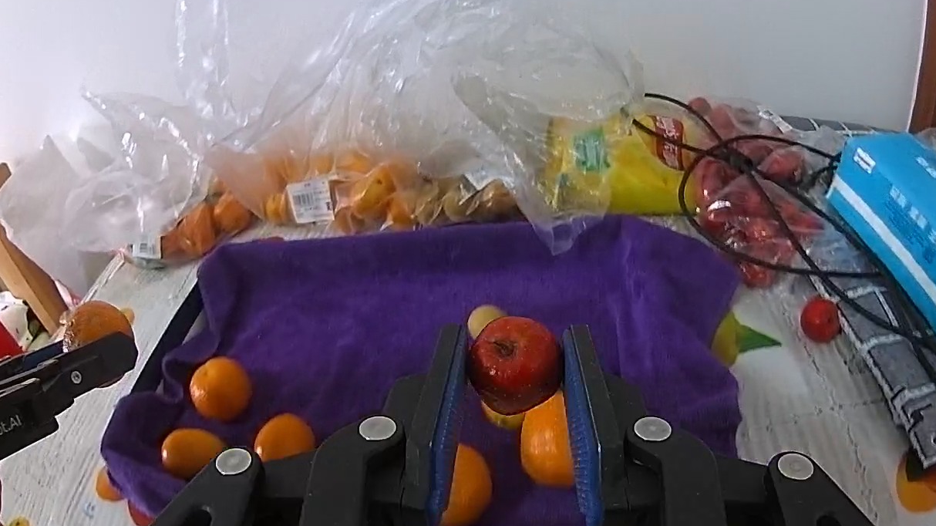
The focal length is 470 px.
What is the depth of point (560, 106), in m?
0.292
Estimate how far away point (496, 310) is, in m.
0.268
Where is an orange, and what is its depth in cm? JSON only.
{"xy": [473, 481], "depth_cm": 17.5}
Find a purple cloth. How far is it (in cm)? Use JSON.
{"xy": [323, 321], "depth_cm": 30.2}
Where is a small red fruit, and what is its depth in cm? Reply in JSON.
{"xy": [516, 355], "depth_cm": 10.7}
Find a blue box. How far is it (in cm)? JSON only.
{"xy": [884, 206], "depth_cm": 23.5}
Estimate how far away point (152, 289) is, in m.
0.355
